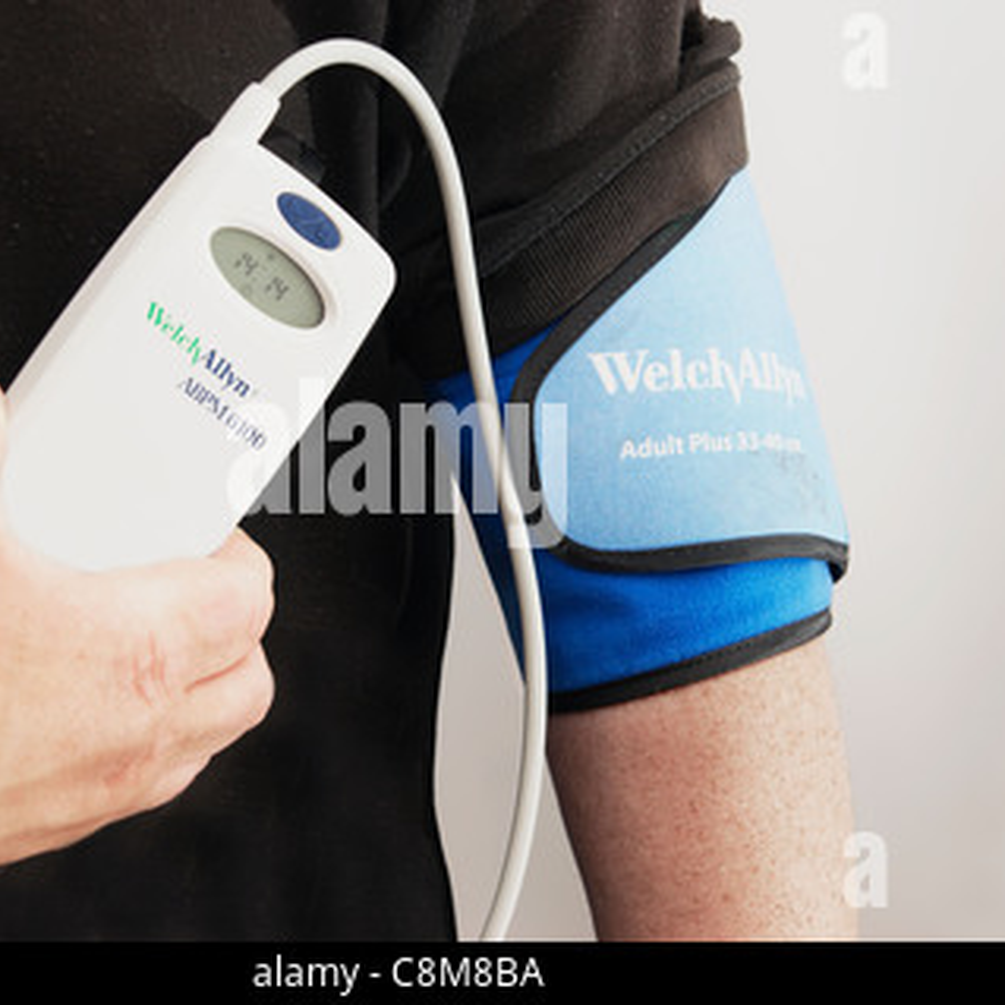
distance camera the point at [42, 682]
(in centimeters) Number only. 40.6
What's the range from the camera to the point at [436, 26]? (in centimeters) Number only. 48.0
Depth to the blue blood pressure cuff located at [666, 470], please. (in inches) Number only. 19.5
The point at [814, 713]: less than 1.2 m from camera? Yes
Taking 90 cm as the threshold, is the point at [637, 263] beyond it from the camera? No
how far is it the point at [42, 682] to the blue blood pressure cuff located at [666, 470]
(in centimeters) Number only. 20.8
